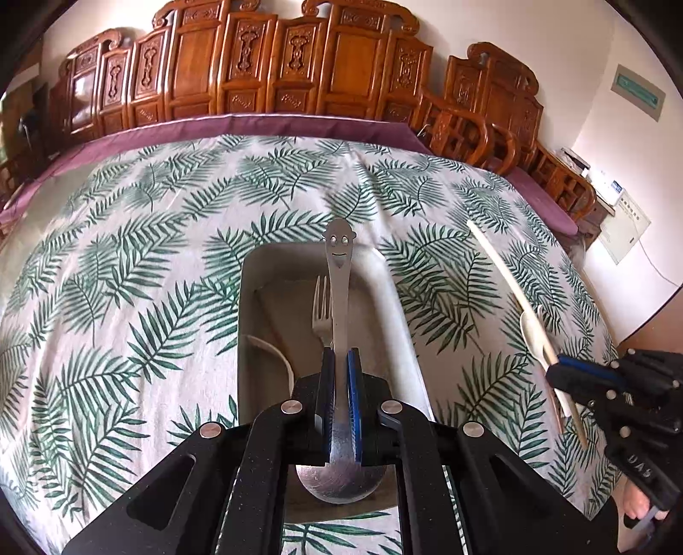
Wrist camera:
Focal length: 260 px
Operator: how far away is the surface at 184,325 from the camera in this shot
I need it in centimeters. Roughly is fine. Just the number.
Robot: 21
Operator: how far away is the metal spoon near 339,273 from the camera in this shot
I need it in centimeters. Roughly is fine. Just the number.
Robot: 14
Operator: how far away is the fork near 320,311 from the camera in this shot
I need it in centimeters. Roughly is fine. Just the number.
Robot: 24
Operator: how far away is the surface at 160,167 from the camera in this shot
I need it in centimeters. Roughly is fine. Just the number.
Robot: 36
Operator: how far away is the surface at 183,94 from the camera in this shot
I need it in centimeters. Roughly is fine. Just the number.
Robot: 75
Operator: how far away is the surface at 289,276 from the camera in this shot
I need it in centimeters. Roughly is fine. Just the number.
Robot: 24
